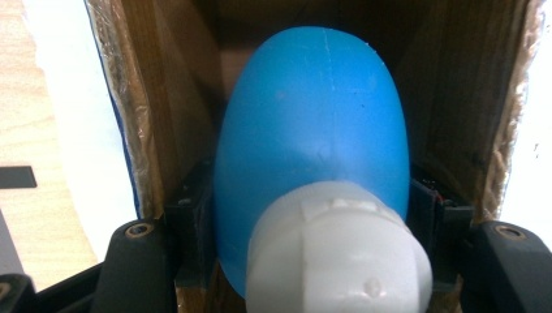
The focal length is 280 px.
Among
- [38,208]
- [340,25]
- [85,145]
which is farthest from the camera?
[38,208]

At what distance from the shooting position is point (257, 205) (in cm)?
7.4

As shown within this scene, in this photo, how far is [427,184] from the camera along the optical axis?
0.08m

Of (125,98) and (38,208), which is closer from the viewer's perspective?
(125,98)

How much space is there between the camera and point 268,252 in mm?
56

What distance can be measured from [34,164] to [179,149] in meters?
0.25

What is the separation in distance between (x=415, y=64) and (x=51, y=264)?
359 millimetres

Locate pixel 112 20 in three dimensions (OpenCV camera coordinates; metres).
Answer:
(-0.035, -0.029, 0.060)

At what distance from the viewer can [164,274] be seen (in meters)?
0.06

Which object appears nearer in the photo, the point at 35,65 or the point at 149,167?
the point at 149,167

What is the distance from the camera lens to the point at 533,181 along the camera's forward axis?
10.44 inches

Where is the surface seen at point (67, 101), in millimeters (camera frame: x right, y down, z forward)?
(-169, -45, 226)

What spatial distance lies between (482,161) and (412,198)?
2.1cm

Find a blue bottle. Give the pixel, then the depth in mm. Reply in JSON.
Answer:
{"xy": [313, 123], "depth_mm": 71}

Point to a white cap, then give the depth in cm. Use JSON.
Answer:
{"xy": [339, 254], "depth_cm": 5.2}

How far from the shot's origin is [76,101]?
0.742 ft

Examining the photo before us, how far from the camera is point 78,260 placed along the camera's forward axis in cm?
27.8

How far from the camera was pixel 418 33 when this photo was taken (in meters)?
0.11

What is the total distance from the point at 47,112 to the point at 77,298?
0.24 m
